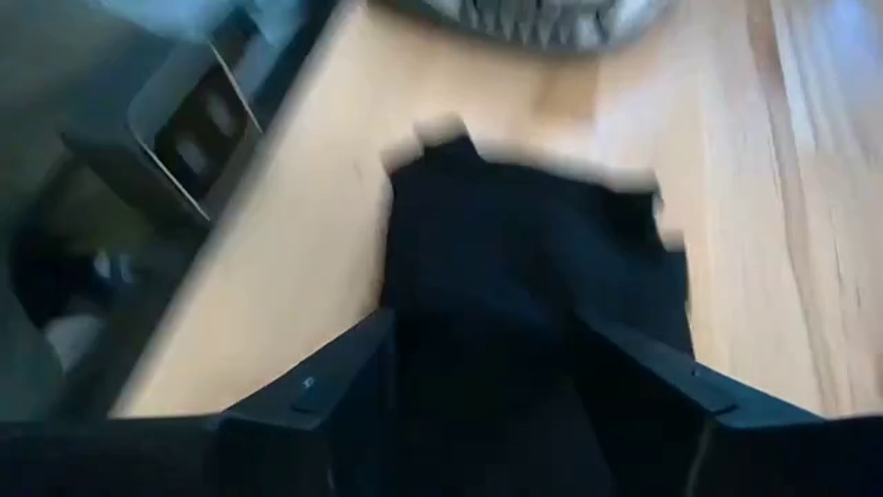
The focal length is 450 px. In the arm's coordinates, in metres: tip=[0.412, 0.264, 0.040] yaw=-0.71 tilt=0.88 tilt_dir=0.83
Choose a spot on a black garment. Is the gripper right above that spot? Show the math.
Black garment: at (522, 246)
Where the gripper would land: (487, 341)
Offset right in the image ~ 0.010 m
Offset up in the image ~ 0.027 m
Image right, in the arm's axes = (cos(yaw), sin(yaw)) = (cos(-0.71), sin(-0.71)) = (0.758, -0.652)
Image up, in the arm's axes = (-sin(yaw), cos(yaw)) = (0.652, 0.758)
Move = offset right * image right + offset up * image up = 0.010 * (0.758, -0.652) + 0.027 * (0.652, 0.758) = (0.025, 0.014) m
New position = tip + move = (0.412, 0.264) + (0.025, 0.014) = (0.437, 0.278) m
Distance to move = sqrt(0.025**2 + 0.014**2) = 0.029 m
Lined up (within 0.02 m)? 0.029 >= 0.02, so no
